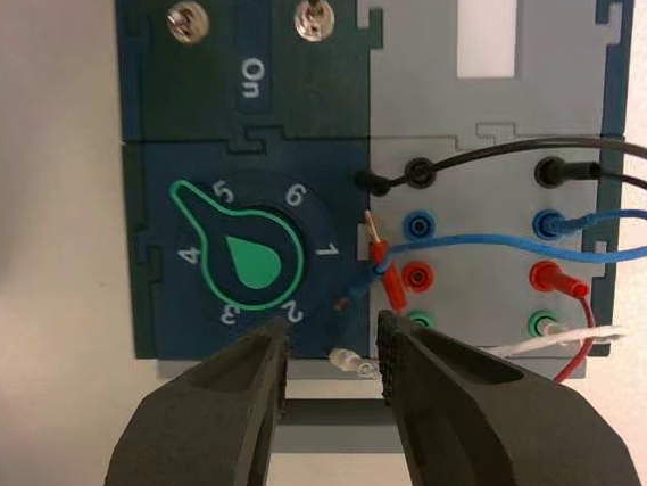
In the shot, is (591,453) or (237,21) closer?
(591,453)

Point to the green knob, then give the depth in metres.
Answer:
[253, 260], 0.195 metres

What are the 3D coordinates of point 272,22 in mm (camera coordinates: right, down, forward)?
(-22, -93, 204)

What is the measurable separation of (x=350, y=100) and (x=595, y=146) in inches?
4.13

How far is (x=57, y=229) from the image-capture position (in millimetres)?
303

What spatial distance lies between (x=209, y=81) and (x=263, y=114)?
0.027 meters

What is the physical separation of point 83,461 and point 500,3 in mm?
366

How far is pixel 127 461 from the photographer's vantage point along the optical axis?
6.8 centimetres

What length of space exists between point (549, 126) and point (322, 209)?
10.3 cm

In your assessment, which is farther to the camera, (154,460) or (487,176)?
(487,176)

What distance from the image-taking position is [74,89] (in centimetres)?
29.2

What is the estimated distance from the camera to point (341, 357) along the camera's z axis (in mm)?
194

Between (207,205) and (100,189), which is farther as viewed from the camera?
(100,189)

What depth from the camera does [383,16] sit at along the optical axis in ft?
0.669

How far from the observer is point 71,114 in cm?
29.4

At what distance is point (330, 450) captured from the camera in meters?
0.228

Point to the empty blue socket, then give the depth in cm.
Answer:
[417, 225], 21.4 cm

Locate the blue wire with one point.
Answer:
[500,241]

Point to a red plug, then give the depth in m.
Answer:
(386, 277), 0.211 m

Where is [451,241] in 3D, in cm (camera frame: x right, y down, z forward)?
(5.6, 0.0, 21.4)

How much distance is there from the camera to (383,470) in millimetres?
323
